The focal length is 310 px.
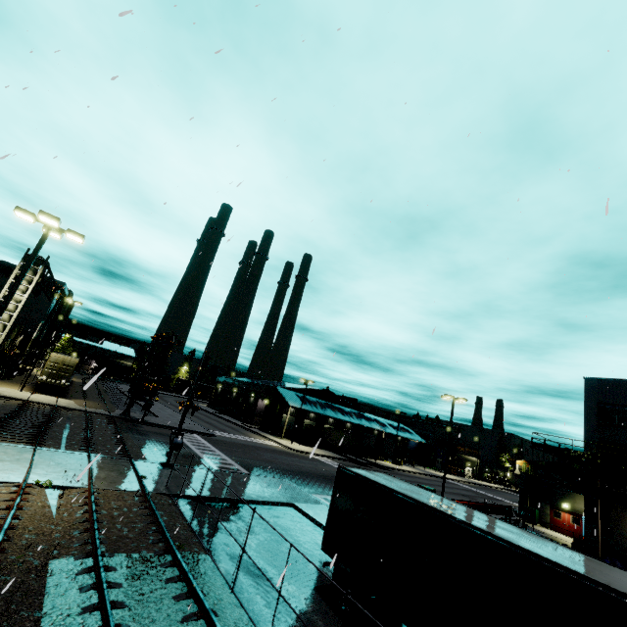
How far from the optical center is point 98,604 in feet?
22.5

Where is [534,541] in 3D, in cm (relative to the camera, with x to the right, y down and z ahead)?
(559, 576, 793)

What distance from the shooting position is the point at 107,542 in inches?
369

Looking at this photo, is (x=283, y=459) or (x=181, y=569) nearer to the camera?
(x=181, y=569)

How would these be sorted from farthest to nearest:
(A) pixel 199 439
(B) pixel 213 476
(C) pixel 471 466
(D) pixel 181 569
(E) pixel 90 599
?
1. (C) pixel 471 466
2. (A) pixel 199 439
3. (B) pixel 213 476
4. (D) pixel 181 569
5. (E) pixel 90 599

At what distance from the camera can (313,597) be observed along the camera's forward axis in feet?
34.0

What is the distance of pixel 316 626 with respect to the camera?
8961 millimetres

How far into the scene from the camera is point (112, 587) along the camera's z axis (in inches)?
297

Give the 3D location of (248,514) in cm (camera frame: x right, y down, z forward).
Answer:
(-332, 1026, 1598)

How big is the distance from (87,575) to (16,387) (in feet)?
118

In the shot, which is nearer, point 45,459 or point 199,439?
point 45,459

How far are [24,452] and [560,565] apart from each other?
67.8 ft

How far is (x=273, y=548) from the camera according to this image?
13078 mm

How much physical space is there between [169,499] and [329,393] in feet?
169

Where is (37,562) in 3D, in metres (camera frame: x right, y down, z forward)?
(-6.92, 6.26, 7.87)

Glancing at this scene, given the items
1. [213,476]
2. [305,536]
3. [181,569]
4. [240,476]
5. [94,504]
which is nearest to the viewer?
[181,569]

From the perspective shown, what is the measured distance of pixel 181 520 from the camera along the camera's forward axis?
12367 millimetres

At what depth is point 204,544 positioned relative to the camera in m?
11.2

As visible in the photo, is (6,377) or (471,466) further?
(471,466)

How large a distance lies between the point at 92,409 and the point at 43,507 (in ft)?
79.1

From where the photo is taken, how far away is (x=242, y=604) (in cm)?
833

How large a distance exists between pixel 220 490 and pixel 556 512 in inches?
1500

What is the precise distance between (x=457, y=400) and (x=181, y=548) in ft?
91.0
